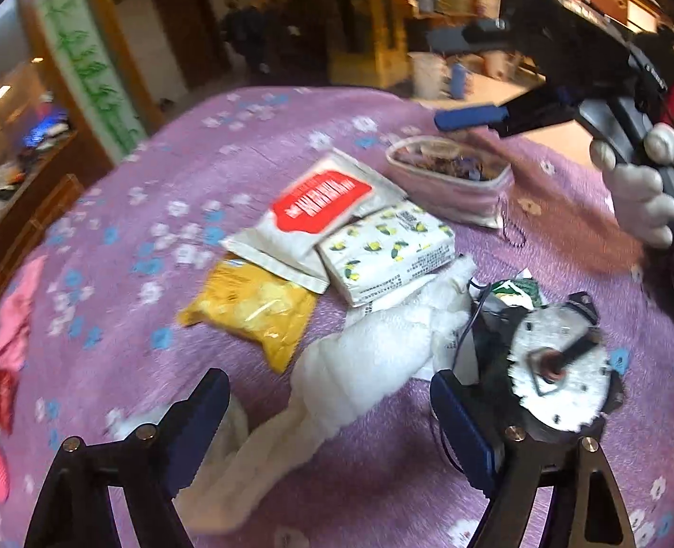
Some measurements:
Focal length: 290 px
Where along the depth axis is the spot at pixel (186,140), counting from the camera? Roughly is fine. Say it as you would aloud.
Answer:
Three hundred eighty-one millimetres
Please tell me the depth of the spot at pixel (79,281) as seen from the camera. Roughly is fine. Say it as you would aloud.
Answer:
Two hundred thirty-two millimetres
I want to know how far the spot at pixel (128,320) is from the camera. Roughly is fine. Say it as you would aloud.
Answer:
One hundred ninety-two millimetres
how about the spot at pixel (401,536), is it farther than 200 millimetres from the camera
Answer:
No
